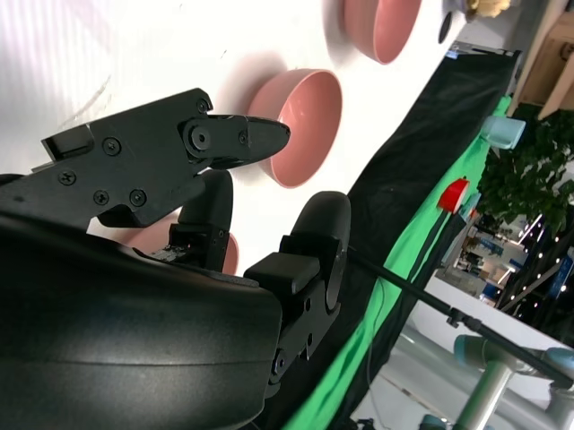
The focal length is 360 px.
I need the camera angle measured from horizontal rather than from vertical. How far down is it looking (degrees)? 29
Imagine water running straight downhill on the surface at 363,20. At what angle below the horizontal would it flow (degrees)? 72
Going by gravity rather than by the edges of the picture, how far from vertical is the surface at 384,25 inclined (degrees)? 32
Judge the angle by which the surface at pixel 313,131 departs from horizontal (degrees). 67
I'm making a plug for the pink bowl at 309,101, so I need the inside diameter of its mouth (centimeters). 10
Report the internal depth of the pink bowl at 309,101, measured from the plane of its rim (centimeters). 4
